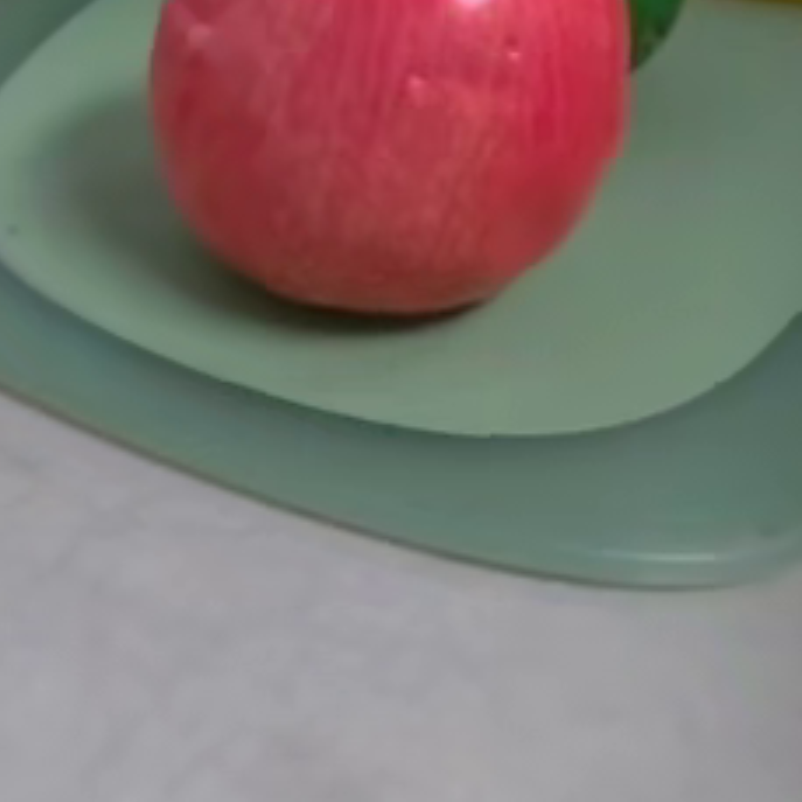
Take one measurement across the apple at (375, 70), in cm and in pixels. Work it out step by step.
True size ≈ 7.1 cm
Endpoints: (152, 70), (625, 70)
Size in the image = 625 - 152 = 473 px
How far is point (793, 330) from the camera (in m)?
0.25
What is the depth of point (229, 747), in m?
0.17
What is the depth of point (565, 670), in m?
0.19
